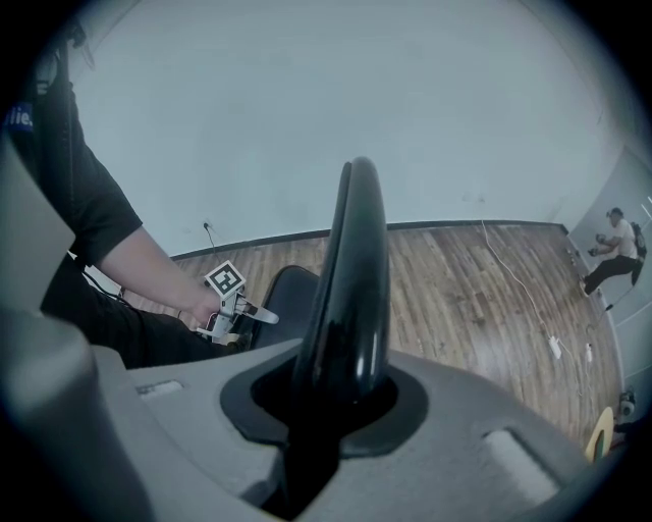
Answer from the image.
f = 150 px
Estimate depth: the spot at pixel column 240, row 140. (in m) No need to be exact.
0.68 meters
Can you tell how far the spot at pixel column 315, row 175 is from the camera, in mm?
910 millimeters
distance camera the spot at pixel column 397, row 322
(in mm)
890 millimeters
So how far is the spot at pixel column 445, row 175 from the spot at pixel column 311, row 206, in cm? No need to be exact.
105 centimeters
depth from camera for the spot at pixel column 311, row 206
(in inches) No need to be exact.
43 inches
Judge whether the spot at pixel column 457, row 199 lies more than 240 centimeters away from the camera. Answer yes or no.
no
